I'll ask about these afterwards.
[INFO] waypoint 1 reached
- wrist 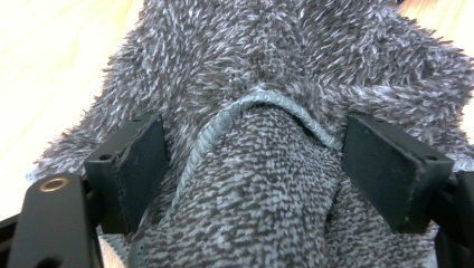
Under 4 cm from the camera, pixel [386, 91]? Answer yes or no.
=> No.
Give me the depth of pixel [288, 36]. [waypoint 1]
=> 10.5 cm.
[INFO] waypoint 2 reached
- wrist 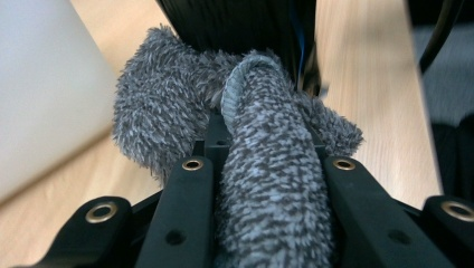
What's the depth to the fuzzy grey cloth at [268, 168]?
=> 6.7 cm.
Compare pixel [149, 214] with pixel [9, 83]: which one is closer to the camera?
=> Pixel [149, 214].
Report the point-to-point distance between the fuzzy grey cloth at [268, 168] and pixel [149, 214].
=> 3.9 cm.
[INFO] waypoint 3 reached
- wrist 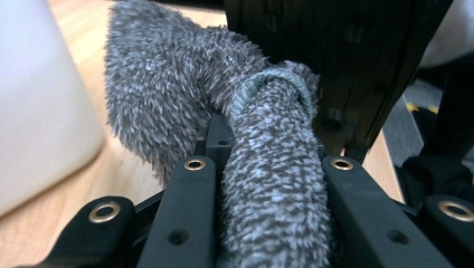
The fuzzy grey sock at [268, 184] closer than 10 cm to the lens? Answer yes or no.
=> Yes.
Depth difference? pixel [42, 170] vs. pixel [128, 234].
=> 10.8 cm.
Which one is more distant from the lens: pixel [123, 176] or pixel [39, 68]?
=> Pixel [123, 176].
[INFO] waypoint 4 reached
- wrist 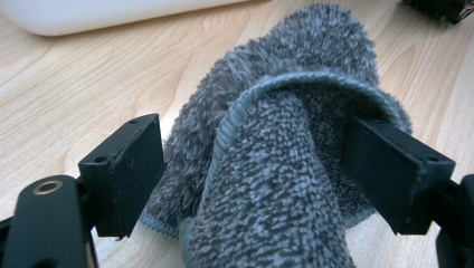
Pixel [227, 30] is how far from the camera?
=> 21.2 cm.
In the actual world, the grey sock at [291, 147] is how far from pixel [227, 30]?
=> 16.9 cm.
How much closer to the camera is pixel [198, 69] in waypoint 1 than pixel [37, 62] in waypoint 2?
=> 5.2 cm.
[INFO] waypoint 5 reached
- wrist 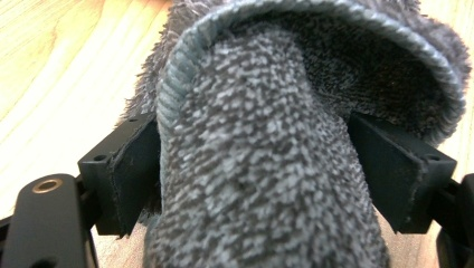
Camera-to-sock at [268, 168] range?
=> 4.4 cm.
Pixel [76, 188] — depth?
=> 6.0 cm.
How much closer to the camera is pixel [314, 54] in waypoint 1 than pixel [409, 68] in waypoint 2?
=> 11.1 cm.
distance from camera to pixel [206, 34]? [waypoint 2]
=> 11.9 cm.
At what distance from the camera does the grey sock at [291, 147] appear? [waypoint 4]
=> 7.5 cm.
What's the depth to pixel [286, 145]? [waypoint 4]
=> 7.5 cm.
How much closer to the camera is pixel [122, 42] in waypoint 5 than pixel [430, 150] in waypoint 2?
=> 3.4 cm.
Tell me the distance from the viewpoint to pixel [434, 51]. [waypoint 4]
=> 20.9 cm.
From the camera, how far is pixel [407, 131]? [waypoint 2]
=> 18.1 cm.
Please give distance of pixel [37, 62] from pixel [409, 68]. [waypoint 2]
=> 29.3 cm.
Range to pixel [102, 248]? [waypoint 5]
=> 8.6 cm.
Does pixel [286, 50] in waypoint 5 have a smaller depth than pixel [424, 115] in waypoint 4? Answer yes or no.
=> Yes.
